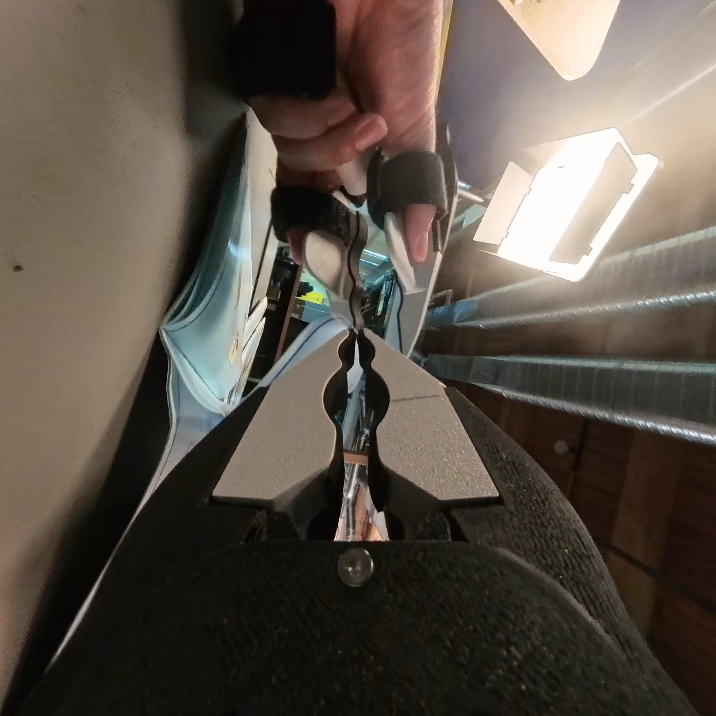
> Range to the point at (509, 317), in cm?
I'd say 293.9 centimeters.
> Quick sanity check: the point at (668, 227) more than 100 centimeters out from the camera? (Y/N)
Y
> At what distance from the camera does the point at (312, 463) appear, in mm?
The camera is 72 millimeters from the point at (312, 463).
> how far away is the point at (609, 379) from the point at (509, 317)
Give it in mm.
About 1075 millimeters.
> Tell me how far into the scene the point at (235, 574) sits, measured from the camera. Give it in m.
It's roughly 0.049 meters from the lens.
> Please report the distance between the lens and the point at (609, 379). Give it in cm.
Close to 203.5 centimeters.
